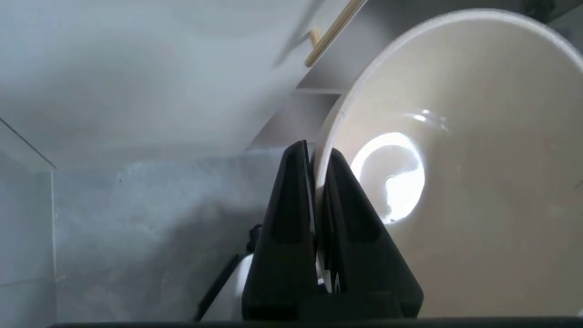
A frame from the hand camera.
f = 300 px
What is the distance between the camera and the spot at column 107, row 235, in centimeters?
66.8 cm

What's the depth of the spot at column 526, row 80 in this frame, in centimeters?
13.5 cm

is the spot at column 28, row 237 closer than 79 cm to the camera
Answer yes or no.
yes

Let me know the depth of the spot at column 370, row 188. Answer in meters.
0.165 m

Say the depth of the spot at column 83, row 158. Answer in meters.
0.561 m

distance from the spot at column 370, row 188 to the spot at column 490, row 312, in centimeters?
8.3 cm

